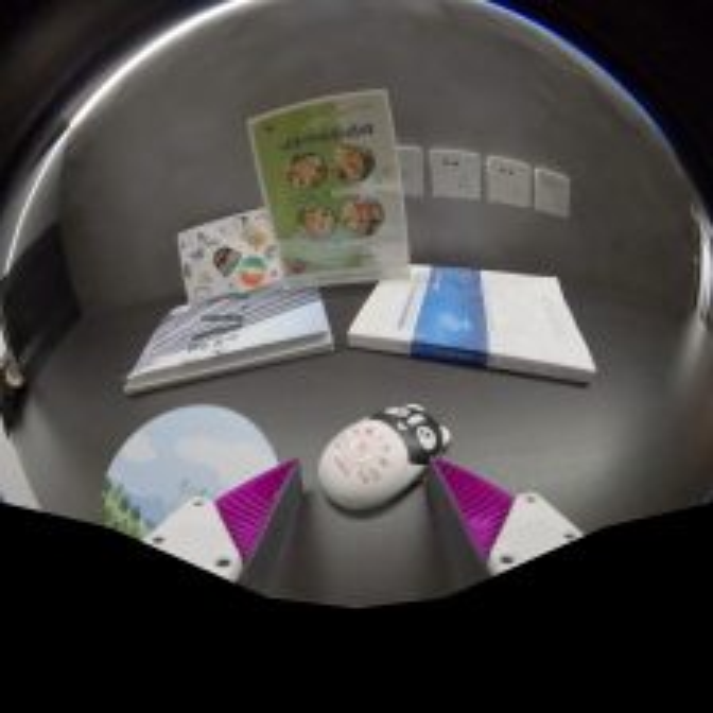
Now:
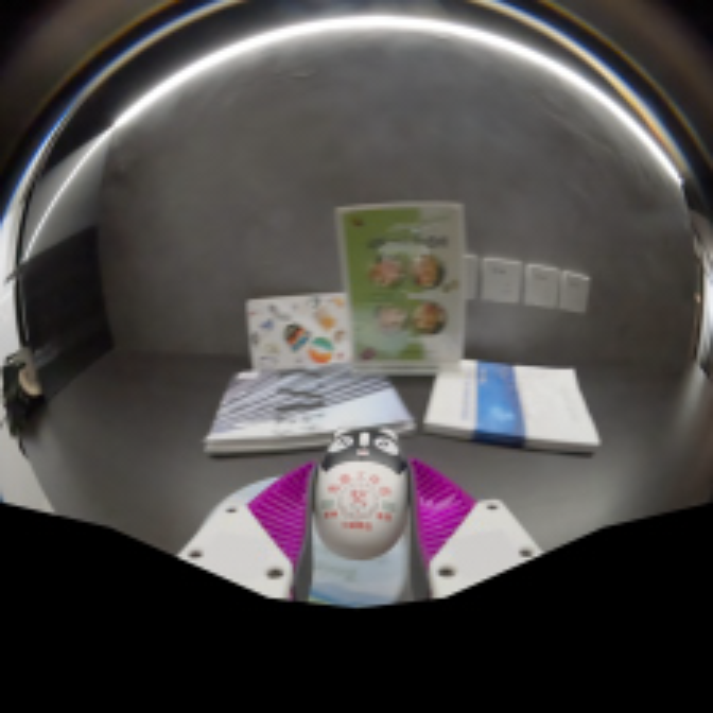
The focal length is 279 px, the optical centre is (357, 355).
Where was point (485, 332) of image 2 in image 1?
[442, 234]
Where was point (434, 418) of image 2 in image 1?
[361, 328]
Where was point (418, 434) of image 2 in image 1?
[340, 349]
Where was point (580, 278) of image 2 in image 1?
[558, 177]
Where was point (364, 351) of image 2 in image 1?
[294, 264]
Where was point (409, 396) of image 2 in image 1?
[344, 308]
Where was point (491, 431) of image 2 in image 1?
[437, 342]
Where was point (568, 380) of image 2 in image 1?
[550, 289]
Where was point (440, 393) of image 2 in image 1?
[377, 300]
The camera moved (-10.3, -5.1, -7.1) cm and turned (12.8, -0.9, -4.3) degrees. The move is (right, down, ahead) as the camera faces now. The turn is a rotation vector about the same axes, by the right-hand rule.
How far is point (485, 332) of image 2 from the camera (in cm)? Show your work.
Match in image 1: (442, 234)
Lens distortion: too large to triangulate
Depth by eye ≈ 55.5 cm
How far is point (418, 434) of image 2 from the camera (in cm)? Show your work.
Match in image 1: (340, 349)
Lens distortion: small
Without the rotation = (340, 349) rotated by (-12.8, 0.9, 4.3) degrees = (342, 411)
Parallax in x = 342 - 418 = -76 px
Pixels from centre = 342 - 357 = -15 px
Depth = (focal length × move right - pixels from centre × move ahead) / parallax = (279 × (-10.3) - (-15) × (-7.1)) / (-76) = (-2873.7 - 106.5) / (-76) = -2980.2 / (-76) = 39.2 cm
